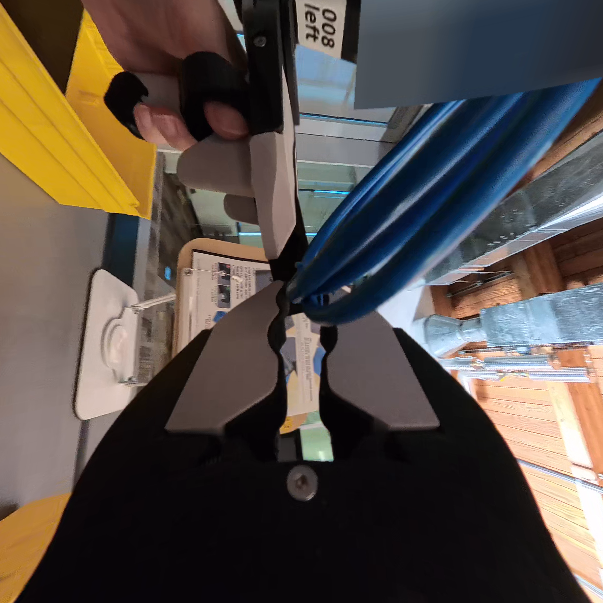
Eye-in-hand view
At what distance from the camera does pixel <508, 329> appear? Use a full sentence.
The picture puts pixel <508, 329> at a depth of 1.93 meters.

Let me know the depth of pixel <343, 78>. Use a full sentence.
Pixel <343, 78> appears at a camera distance of 2.81 meters.

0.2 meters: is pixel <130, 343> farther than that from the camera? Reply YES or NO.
YES.

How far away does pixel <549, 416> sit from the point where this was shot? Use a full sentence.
The distance between the camera and pixel <549, 416> comes out to 2.26 meters.

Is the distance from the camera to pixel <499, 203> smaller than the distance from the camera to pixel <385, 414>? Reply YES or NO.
NO.

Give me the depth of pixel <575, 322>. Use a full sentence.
The camera is separated from pixel <575, 322> by 1.53 meters.

